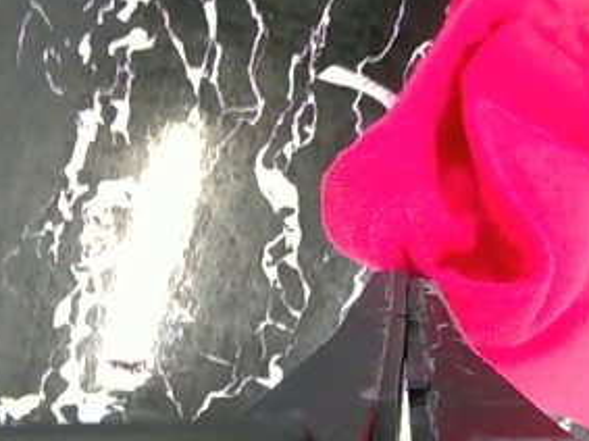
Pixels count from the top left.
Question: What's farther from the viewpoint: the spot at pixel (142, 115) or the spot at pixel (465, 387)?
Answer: The spot at pixel (142, 115)

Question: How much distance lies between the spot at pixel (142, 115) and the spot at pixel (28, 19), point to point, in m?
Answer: 0.073 m

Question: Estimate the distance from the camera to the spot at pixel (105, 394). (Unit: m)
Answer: 0.440 m

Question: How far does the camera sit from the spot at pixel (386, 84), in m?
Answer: 0.415 m

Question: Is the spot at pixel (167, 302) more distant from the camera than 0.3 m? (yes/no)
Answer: Yes

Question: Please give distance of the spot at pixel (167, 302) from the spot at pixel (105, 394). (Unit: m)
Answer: 0.058 m

